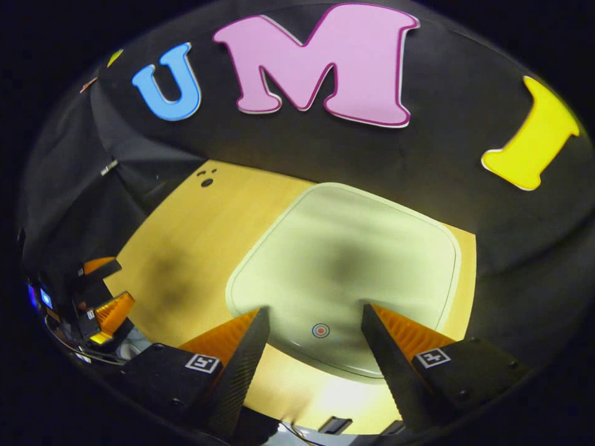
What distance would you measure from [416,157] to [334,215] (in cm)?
24.1

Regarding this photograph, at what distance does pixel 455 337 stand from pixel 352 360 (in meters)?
0.401

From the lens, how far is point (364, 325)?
0.423ft

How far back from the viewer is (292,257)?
18.8 cm

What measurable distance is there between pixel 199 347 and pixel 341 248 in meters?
0.155

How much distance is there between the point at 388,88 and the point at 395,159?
171 mm

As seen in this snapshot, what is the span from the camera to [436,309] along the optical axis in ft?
0.437

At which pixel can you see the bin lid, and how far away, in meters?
(348, 266), 0.178 meters

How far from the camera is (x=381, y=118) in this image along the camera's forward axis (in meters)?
0.265

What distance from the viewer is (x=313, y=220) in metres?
0.212

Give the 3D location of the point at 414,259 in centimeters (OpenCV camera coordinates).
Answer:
(11.4, 4.0, 16.9)

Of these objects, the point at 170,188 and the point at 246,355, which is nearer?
the point at 246,355

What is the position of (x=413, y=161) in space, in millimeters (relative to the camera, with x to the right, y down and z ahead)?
(218, -136, 322)

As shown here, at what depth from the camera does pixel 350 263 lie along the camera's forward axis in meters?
0.179

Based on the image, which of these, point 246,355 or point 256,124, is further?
point 256,124

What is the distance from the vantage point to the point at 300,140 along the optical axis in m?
0.420

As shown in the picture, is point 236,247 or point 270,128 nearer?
point 270,128

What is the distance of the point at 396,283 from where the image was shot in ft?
0.523
